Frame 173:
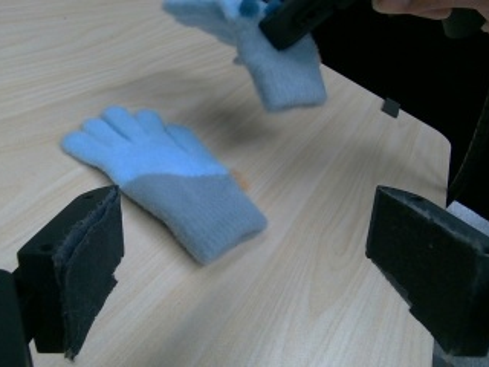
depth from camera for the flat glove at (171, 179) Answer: 19.6 centimeters.
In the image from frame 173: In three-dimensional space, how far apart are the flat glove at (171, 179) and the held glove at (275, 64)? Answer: 9.5 centimeters.
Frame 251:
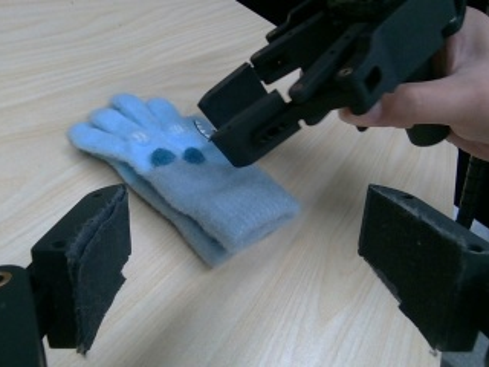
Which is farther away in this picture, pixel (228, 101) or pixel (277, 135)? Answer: Pixel (228, 101).
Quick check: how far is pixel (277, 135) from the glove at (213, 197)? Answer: 4.6 centimeters.
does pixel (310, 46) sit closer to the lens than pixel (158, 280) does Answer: No.
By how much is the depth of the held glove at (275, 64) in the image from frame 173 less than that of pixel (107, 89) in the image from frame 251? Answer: 3.1 centimeters.
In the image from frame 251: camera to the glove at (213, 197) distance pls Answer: 17.5 centimeters.
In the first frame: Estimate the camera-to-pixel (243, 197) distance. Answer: 20.7 centimeters.
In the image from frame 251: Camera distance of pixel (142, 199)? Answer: 18.7 centimeters.
